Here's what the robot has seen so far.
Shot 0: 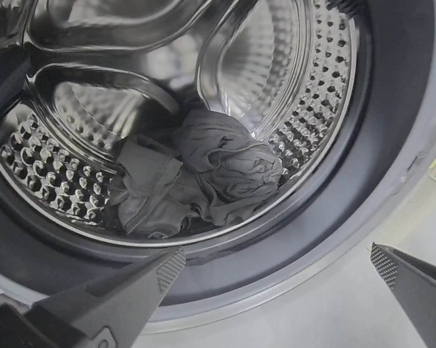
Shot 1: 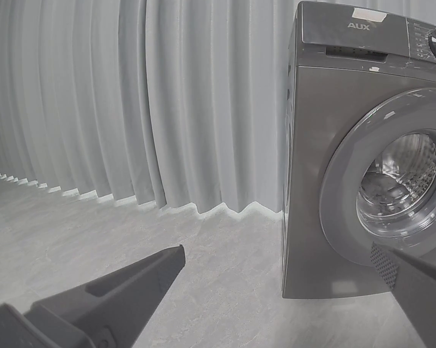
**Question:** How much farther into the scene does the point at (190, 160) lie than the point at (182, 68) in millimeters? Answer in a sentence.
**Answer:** My estimate is 189 millimetres.

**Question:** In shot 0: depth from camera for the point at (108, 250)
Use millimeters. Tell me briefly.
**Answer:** 197 millimetres, roughly.

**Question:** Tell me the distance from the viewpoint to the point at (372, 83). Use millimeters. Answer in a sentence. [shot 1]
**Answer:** The point at (372, 83) sits about 258 millimetres away.

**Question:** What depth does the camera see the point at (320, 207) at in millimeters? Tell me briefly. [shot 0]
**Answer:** Around 189 millimetres.

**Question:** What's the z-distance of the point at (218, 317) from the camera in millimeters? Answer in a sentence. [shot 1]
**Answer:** It's about 598 millimetres away.

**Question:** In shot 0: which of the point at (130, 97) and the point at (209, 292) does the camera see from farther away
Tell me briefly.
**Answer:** Farther: the point at (130, 97)

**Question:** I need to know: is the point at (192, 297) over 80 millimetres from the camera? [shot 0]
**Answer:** Yes.

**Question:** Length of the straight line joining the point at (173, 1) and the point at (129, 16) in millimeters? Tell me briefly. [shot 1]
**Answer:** Around 233 millimetres.

